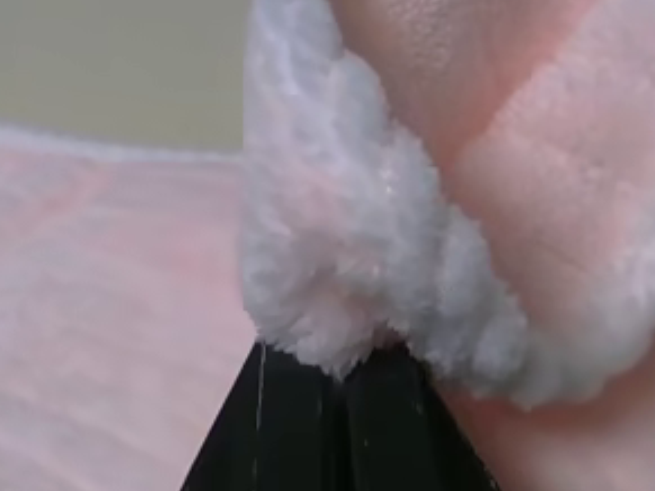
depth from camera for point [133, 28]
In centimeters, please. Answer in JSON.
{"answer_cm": 36.3}
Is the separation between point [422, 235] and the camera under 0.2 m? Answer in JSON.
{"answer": true}
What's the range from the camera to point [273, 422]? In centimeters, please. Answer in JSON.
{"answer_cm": 9.6}
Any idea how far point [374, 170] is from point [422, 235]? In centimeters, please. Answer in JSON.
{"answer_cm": 0.9}
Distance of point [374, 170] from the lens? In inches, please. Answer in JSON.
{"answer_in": 3.9}
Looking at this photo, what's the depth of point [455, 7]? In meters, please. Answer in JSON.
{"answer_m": 0.130}
